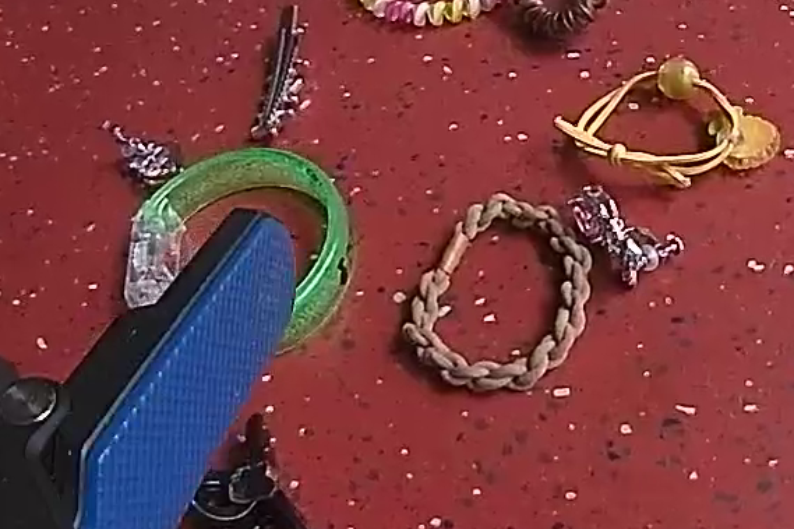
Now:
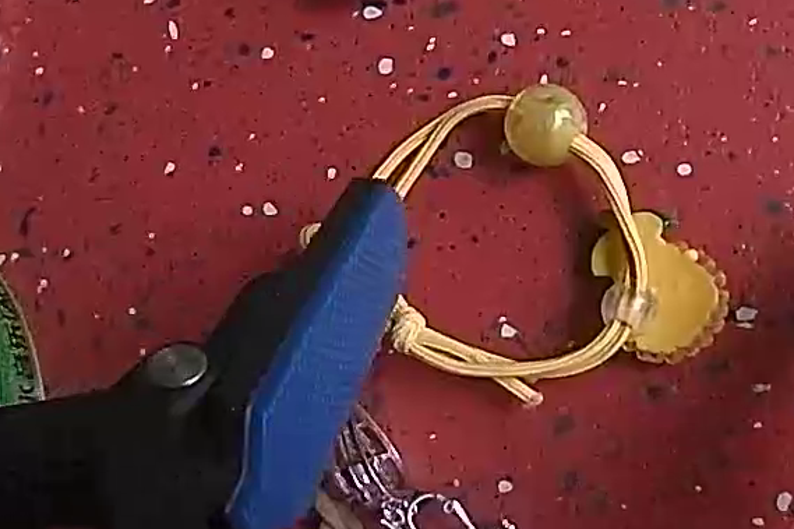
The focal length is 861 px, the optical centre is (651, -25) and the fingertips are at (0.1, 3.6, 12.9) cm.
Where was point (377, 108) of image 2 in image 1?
[582, 91]
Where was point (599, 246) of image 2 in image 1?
[711, 123]
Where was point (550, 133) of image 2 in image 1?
[682, 79]
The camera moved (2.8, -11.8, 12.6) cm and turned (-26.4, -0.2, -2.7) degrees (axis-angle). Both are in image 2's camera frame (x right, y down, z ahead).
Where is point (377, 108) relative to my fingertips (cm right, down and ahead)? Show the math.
Match in image 1: (582, 91)
Lens distortion: small
Without the rotation = (582, 91) rotated by (26.4, 0.2, 2.7) degrees = (586, -320)
Shift in y = -320 − 108 = -428 px
Pixels from centre = -320 − (-25) = -295 px
Depth = (focal length × move down − pixels from centre × move ahead) ÷ shift = (861 × (-11.8) − (-295) × 12.6) ÷ (-428) = (-10159.8 − (-3717)) ÷ (-428) = -6442.8 ÷ (-428) = 15.1 cm
Right of the camera ≈ -5.0 cm
Down from the camera ≈ 2.4 cm
From the fingertips = (right, down, depth) − fingertips = (-5.0, 2.4, 15.1) − (0.1, 3.6, 12.9) = (-5.1, -1.2, 2.2) cm
Would the fingertips close on that exact spot? no
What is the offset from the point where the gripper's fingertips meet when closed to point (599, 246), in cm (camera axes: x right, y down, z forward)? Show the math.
Match in image 1: (711, 123)
Lens distortion: small
Without the rotation = (711, 123) rotated by (26.4, 0.2, 2.7) degrees = (718, -279)
Shift in y = -279 − 246 = -525 px
Pixels from centre = -279 − (-25) = -254 px
Depth = (focal length × move down − pixels from centre × move ahead) ÷ shift = (861 × (-11.8) − (-254) × 12.6) ÷ (-525) = (-10159.8 − (-3200.4)) ÷ (-525) = -6959.4 ÷ (-525) = 13.3 cm
Right of the camera = (x − centre x) × depth ÷ focal length = (599 − 651) × 13.3 ÷ 861 = -0.8 cm
Down from the camera = (y − centre y) × depth ÷ focal length = (246 − (-25)) × 13.3 ÷ 861 = 4.2 cm
From the fingertips = (right, down, depth) − fingertips = (-0.8, 4.2, 13.3) − (0.1, 3.6, 12.9) = (-0.9, 0.6, 0.4) cm
Would the fingertips close on that exact spot? yes
